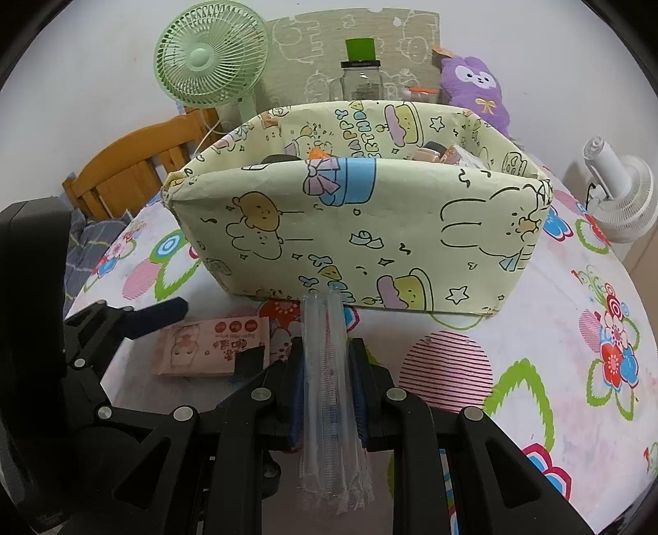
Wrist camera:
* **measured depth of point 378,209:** 9.7 centimetres
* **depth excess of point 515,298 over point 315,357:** 4.0 centimetres
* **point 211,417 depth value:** 6.7 centimetres
